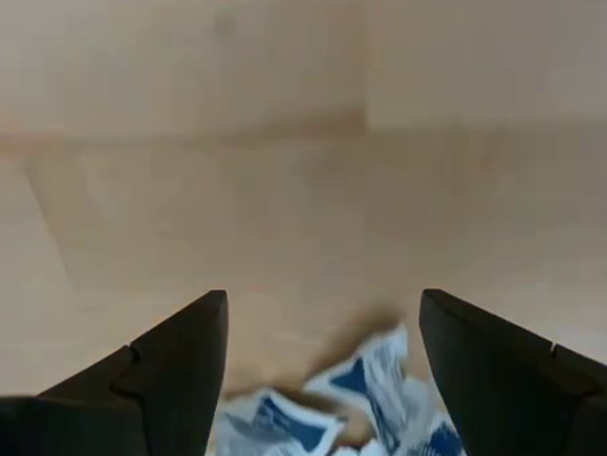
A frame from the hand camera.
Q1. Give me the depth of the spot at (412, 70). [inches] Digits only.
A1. 4.0

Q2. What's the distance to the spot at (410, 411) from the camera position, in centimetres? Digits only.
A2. 15.6

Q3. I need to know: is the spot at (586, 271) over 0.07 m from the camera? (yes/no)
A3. Yes

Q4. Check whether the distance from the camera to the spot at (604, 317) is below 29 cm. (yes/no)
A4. Yes

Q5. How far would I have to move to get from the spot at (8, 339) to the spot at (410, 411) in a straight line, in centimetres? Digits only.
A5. 14.7

